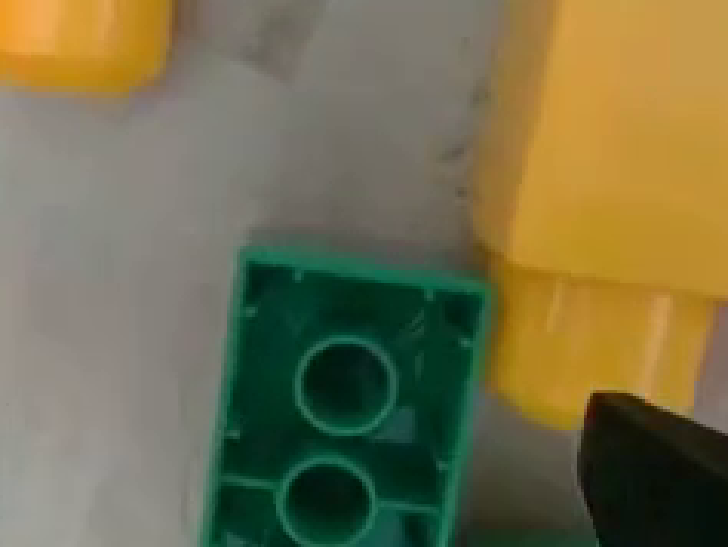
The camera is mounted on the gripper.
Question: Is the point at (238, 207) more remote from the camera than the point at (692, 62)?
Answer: yep

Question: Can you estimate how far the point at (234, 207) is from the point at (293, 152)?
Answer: about 1.1 cm

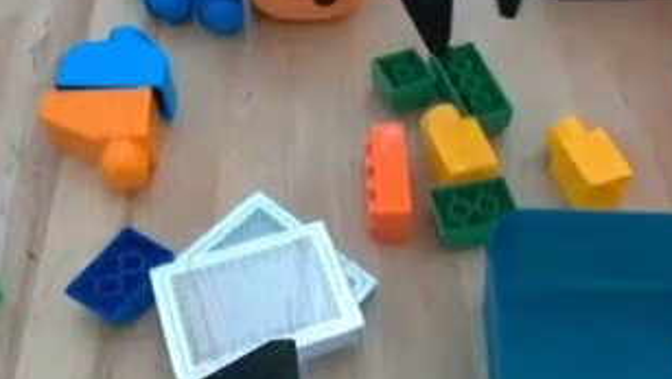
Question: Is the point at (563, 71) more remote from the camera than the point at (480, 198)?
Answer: yep

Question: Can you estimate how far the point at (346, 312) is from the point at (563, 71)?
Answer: about 25.9 cm

